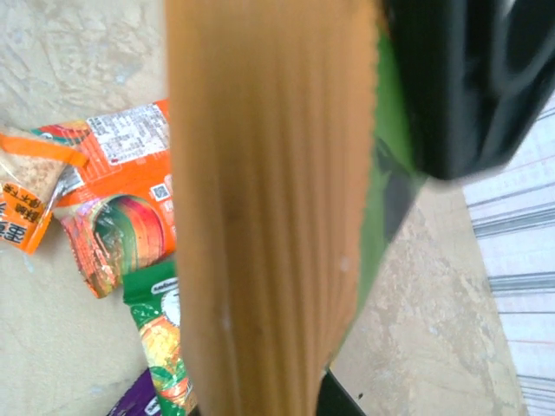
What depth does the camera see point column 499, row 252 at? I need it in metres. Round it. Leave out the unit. 0.50
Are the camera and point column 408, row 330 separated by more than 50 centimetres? no
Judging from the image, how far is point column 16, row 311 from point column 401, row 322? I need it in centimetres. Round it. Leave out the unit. 37
